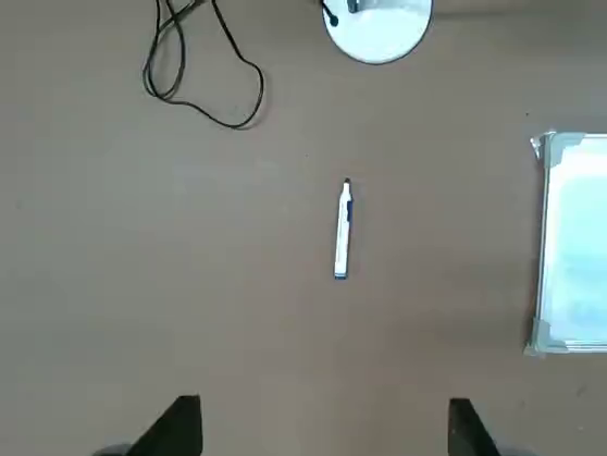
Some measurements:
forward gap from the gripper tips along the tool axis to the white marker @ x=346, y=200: 43 cm
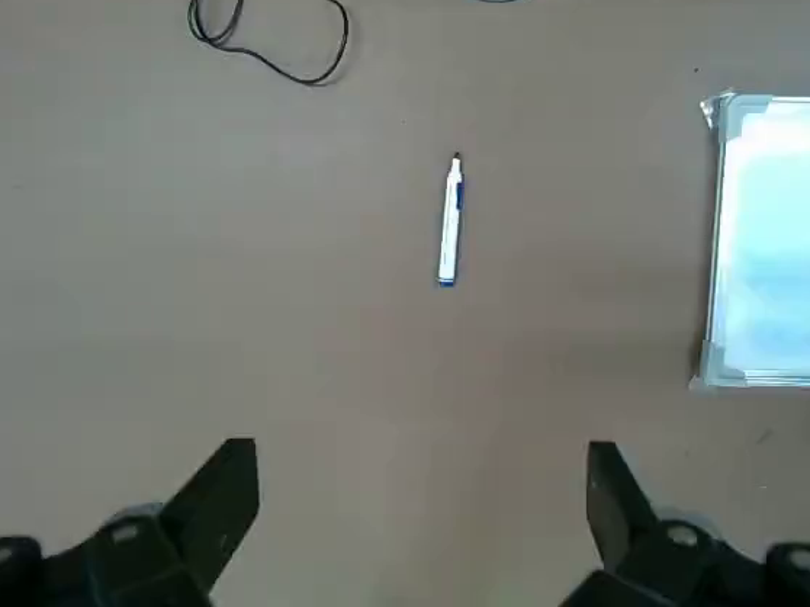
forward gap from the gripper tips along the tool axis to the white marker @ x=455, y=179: 44 cm
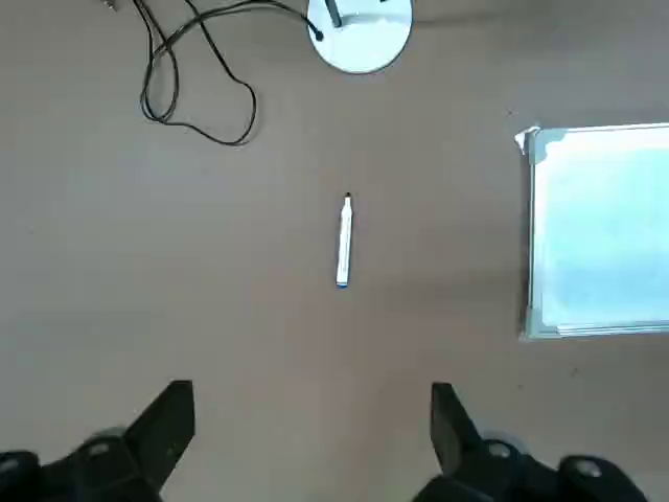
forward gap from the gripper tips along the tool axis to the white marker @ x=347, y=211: 44 cm
